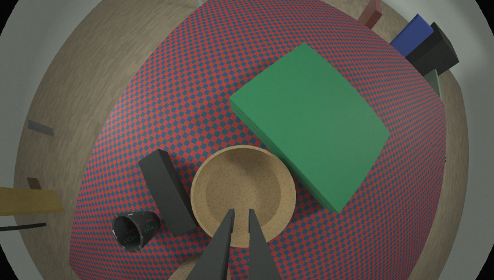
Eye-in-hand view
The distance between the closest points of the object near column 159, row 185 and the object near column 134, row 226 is 2 centimeters.
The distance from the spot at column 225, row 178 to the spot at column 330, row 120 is 17 centimeters.
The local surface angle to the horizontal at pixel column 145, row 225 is 85 deg.
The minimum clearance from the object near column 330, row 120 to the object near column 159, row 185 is 12 centimeters.
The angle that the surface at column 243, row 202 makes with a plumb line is 90 deg.
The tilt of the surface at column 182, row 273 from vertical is 1 deg.
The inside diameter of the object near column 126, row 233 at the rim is 5 centimeters.
